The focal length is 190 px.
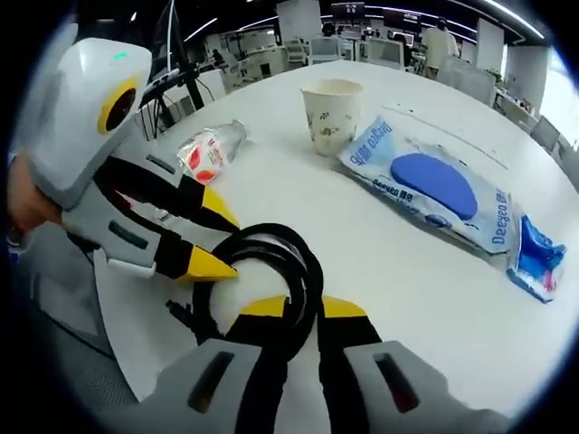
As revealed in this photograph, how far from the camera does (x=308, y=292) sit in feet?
0.400

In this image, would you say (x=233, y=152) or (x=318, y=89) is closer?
(x=318, y=89)

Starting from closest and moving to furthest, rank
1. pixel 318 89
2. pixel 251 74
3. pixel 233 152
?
pixel 318 89
pixel 233 152
pixel 251 74

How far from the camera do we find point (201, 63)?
340.8 centimetres

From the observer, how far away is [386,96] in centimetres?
35.7

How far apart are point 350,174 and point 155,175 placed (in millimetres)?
183

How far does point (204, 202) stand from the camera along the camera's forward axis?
134 millimetres

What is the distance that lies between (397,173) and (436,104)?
37.6 cm

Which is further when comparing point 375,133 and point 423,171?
point 375,133

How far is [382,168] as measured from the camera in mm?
191

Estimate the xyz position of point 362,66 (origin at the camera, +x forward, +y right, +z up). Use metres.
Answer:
(0.639, 0.281, 0.647)

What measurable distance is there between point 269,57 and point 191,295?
15.301 feet

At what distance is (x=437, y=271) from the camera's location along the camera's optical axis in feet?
0.396

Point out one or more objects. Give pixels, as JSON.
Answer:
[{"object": "cable", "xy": [314, 262]}]

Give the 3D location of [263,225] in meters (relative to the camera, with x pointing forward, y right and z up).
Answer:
(0.164, -0.031, -0.013)

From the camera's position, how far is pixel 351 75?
19.77 inches

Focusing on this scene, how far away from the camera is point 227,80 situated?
11.972 ft

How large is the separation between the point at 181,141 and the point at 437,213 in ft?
1.450
